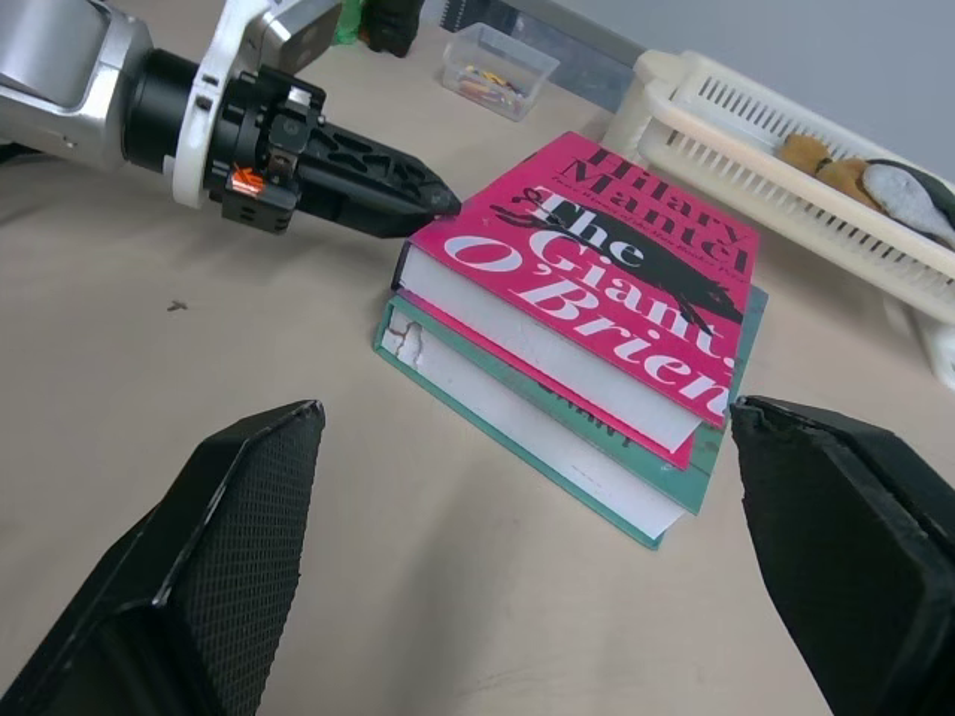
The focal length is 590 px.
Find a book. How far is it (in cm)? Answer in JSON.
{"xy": [602, 279], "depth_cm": 29.0}
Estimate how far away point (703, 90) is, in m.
0.618
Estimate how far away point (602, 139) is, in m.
0.575
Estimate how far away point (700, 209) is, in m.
0.402
